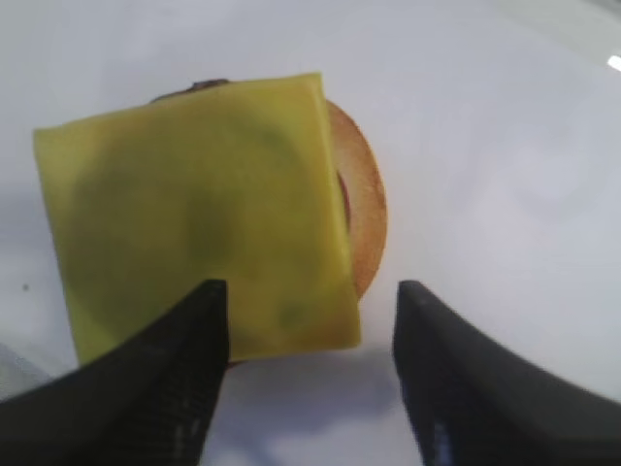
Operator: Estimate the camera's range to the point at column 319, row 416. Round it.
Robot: Its depth is about 18 cm.
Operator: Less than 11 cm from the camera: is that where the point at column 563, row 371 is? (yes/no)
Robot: no
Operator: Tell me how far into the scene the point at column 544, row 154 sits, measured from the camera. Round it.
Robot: The point at column 544, row 154 sits about 17 cm away.
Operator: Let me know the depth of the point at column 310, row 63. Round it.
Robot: That's 18 cm.
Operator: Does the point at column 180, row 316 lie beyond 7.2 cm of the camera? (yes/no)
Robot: yes
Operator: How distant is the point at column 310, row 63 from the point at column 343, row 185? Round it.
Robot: 5 cm or so.
